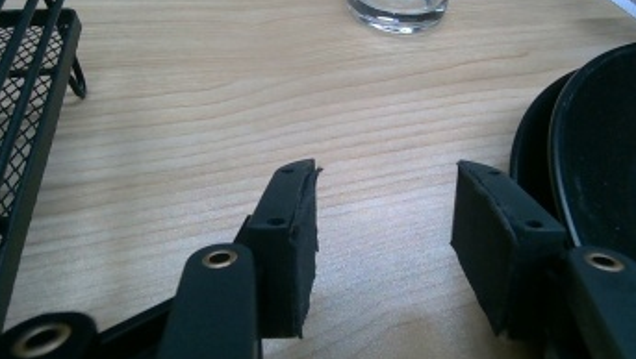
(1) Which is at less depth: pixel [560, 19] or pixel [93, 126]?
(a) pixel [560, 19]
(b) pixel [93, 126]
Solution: b
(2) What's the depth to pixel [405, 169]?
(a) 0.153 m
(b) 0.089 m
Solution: a
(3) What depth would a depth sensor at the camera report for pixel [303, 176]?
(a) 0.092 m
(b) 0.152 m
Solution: a
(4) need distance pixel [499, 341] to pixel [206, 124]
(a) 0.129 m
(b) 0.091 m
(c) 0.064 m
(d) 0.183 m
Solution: a
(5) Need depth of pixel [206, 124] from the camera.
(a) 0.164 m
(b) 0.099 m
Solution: a
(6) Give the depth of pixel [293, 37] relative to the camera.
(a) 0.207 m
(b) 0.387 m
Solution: a
